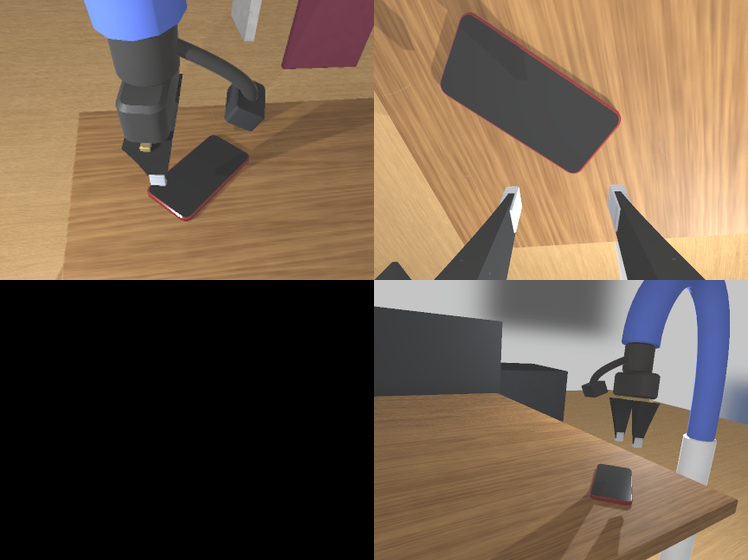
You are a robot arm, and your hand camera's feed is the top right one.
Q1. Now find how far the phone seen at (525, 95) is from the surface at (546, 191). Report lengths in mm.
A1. 102

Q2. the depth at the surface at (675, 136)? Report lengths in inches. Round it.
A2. 6

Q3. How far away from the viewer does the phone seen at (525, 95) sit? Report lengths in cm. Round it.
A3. 15

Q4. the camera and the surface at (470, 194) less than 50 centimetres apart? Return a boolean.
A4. true

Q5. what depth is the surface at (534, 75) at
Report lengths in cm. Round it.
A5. 15

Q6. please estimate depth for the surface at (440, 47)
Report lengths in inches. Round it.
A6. 6

